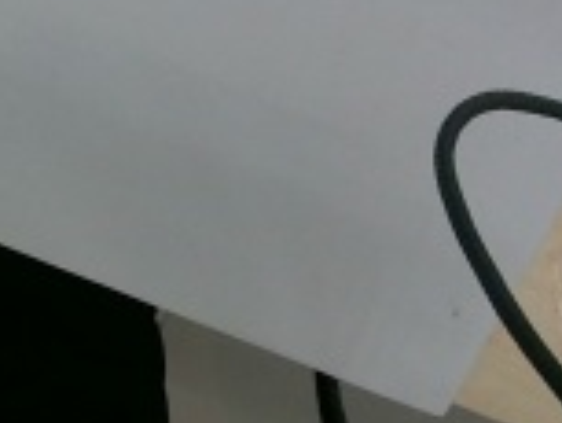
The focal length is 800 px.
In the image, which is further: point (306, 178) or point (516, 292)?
point (516, 292)

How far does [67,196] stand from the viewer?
1.038 feet

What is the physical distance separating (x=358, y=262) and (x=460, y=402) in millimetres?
92

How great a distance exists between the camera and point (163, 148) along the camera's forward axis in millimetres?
311

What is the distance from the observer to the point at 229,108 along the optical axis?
30.6 centimetres

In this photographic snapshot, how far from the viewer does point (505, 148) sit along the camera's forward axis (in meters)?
0.314

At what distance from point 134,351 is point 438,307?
0.840 feet

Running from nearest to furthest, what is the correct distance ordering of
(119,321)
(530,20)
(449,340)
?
1. (530,20)
2. (449,340)
3. (119,321)

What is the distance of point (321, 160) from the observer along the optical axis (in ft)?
1.029

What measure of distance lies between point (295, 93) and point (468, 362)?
134 mm

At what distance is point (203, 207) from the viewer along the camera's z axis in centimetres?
31.9

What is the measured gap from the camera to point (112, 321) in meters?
0.512

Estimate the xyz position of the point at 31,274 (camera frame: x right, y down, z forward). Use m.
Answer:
(-0.149, 0.037, 0.475)

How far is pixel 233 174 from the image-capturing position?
1.033ft

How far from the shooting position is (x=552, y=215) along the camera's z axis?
0.324 meters

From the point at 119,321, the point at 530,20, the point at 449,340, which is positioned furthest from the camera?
the point at 119,321

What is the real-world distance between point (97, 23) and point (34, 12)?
2.4 centimetres

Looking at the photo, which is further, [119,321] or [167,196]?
[119,321]

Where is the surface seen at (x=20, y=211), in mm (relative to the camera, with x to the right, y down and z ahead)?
(-105, 0, 318)

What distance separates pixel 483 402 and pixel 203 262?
145 mm

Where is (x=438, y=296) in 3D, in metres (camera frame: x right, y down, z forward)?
(0.064, 0.034, 0.333)

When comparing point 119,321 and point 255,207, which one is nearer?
point 255,207

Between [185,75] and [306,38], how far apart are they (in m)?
0.048
